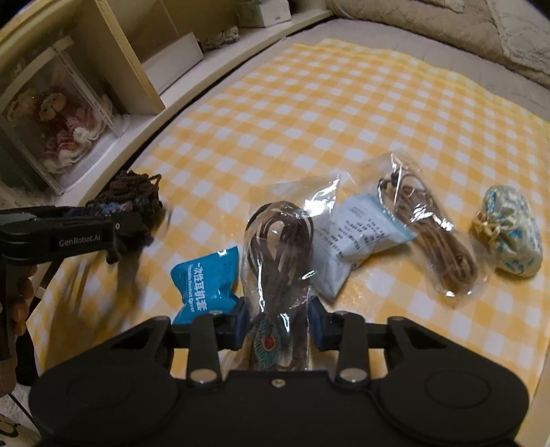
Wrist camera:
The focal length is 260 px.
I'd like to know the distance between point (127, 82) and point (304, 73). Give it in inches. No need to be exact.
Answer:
About 12in
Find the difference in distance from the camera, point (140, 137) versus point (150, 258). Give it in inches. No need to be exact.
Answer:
About 4in
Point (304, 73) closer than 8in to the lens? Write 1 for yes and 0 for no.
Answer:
0
